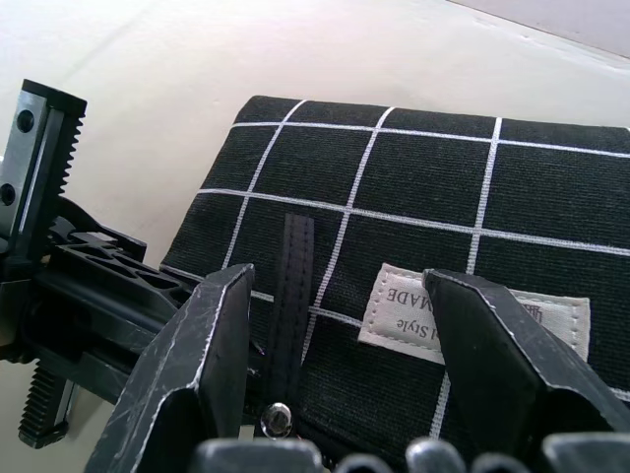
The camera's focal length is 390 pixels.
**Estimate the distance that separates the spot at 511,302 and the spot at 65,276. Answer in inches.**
about 4.6 in

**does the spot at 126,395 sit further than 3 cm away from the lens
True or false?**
true

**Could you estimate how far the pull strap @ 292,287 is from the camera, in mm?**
about 111 mm

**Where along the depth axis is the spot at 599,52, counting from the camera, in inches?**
about 6.1 in

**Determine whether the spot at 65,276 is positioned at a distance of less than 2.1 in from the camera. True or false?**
false

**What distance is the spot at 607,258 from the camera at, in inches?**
about 4.2 in

